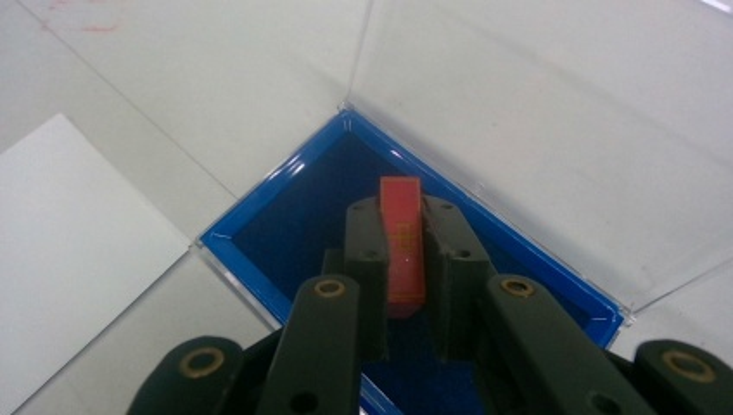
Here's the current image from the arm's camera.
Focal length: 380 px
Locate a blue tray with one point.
(286, 220)
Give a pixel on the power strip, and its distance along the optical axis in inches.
No power strip in view, so I can't say.
